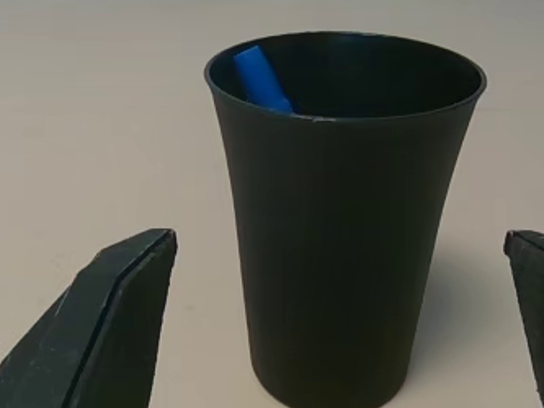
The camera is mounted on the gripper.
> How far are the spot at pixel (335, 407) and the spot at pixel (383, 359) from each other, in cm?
2.3 cm.
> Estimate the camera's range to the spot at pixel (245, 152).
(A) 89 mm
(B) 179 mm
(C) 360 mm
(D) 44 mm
B
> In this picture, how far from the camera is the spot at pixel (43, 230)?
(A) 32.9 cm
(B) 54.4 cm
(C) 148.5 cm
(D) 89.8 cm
A
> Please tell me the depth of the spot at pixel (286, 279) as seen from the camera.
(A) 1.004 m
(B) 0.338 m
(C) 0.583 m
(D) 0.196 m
D
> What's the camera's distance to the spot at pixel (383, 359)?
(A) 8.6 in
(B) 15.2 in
A
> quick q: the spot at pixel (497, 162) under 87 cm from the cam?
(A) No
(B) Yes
B
